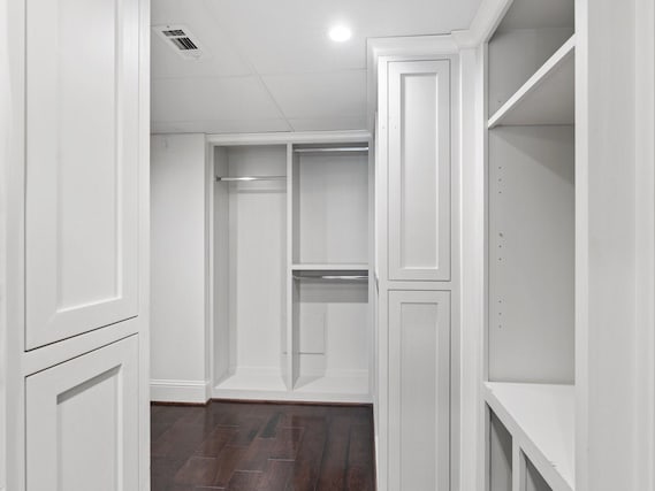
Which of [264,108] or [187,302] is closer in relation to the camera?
[264,108]

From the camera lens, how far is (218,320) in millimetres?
3772

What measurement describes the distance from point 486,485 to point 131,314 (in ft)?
5.11

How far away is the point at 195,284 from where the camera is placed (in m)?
3.56

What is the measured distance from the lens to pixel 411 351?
1.92 m

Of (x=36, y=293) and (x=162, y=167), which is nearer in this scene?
(x=36, y=293)

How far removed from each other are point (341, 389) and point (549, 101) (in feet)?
9.66

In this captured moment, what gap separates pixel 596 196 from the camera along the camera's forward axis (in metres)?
0.85

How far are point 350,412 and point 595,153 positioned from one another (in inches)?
121

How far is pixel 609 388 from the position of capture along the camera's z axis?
0.83 metres

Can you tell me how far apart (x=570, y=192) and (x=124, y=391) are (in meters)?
1.71

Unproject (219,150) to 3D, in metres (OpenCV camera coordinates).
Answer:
(-1.01, -0.89, 3.82)

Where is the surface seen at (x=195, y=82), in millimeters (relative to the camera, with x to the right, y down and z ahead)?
(-772, -956, 2400)

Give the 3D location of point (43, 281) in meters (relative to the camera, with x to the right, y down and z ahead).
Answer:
(-0.54, 0.07, 0.79)

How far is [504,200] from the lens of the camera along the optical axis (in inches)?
65.1

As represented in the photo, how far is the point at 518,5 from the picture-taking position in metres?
1.50

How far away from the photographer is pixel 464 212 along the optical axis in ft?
5.97

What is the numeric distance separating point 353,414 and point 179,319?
171 centimetres

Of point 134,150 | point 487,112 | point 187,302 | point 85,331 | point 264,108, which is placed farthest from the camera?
point 187,302

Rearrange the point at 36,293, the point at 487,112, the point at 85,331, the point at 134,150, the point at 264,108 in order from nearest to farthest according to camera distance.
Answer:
the point at 36,293 → the point at 85,331 → the point at 134,150 → the point at 487,112 → the point at 264,108

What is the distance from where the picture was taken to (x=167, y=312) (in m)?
3.61

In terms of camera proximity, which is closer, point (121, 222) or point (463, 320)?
point (121, 222)

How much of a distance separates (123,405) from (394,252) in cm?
126
